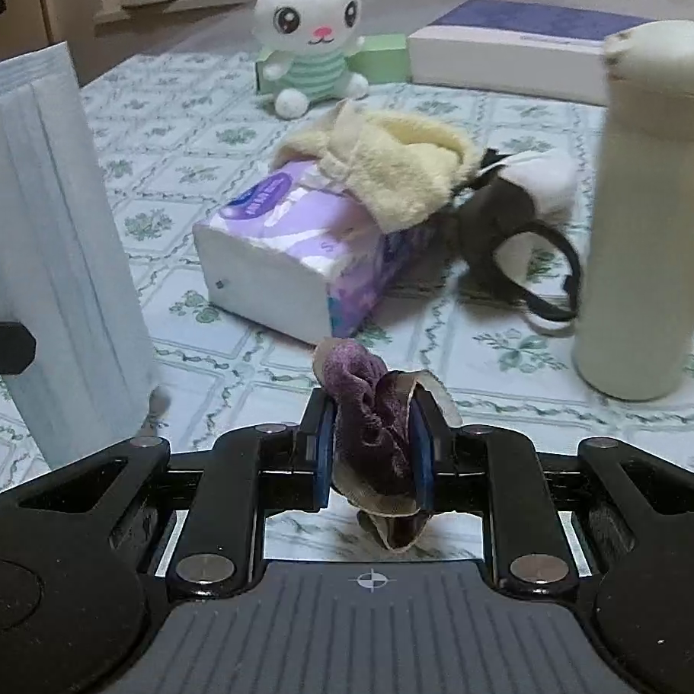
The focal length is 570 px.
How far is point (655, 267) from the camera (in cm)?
22.8
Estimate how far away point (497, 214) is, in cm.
28.9
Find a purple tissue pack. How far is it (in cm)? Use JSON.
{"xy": [294, 258], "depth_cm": 28.9}
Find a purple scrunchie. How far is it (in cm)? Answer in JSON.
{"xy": [370, 423], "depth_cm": 12.6}
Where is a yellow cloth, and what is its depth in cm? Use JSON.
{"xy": [404, 165], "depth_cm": 29.3}
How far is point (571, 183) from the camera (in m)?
0.376
